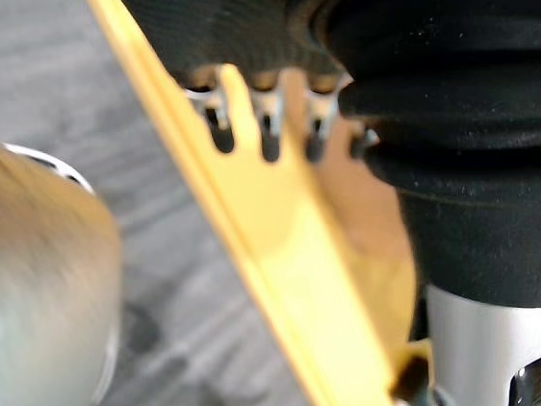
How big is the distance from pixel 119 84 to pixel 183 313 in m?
0.398

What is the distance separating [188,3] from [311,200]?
1.173 feet

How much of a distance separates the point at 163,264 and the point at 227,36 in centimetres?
47.4

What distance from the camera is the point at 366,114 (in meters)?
0.068

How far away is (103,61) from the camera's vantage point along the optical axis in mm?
476

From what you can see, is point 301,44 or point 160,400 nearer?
point 301,44

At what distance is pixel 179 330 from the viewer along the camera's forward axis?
51.0 centimetres

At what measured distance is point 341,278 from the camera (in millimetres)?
448

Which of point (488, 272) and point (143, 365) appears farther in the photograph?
point (143, 365)

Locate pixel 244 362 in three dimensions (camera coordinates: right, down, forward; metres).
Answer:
(-0.053, 0.320, 0.570)

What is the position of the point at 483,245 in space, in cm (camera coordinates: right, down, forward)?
(4.5, 0.9, 5.9)

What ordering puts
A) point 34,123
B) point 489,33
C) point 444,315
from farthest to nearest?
point 34,123, point 444,315, point 489,33

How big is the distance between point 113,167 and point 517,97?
1.691 feet

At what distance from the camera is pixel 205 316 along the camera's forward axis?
21.07 inches

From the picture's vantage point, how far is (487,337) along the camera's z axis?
0.210 ft

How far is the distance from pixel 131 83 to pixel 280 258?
1.231 ft

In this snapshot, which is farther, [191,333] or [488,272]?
[191,333]

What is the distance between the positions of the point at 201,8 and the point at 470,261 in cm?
9.0

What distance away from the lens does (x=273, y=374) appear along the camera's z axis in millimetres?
602

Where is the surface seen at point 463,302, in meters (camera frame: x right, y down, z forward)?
(0.046, 0.024, 0.066)

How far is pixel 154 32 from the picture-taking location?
0.090m

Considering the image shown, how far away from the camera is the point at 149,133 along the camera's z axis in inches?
19.79

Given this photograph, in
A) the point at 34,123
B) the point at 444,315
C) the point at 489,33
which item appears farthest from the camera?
the point at 34,123
